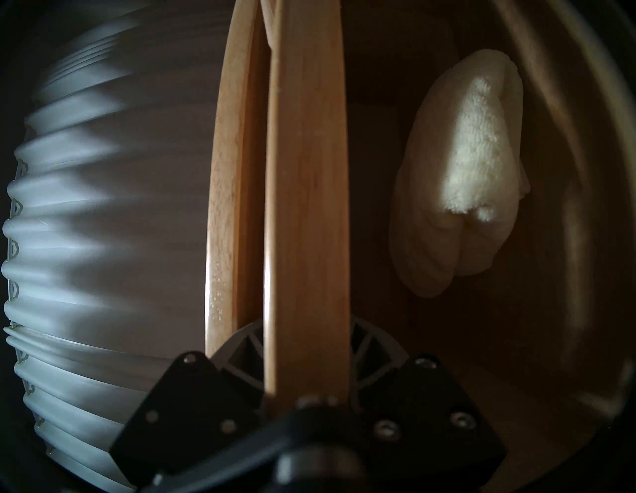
Question: What distance is the cream-white towel located at (474, 165) from the camera at? Tell me briefly.
Answer: Depth: 11.2 centimeters.

Question: What depth would a depth sensor at the camera report for the spot at pixel (145, 204)? Tell me briefly.
Answer: 96.6 centimeters, roughly.

Question: Estimate the camera's range to the spot at pixel (527, 275). Tell me briefly.
Answer: 16.4 centimeters, roughly.

Question: In this image, which is closer: the spot at pixel (503, 53) or the spot at pixel (218, 41)? Tell me briefly.
Answer: The spot at pixel (503, 53).

Question: Can you estimate how far the cream-white towel located at (474, 165) is from the spot at pixel (503, 53)? Tell me briefly.
Answer: Roughly 13.3 centimeters in a straight line.

Question: The spot at pixel (91, 225) vs the spot at pixel (536, 283): is the first one farther from the camera?
Answer: Yes.

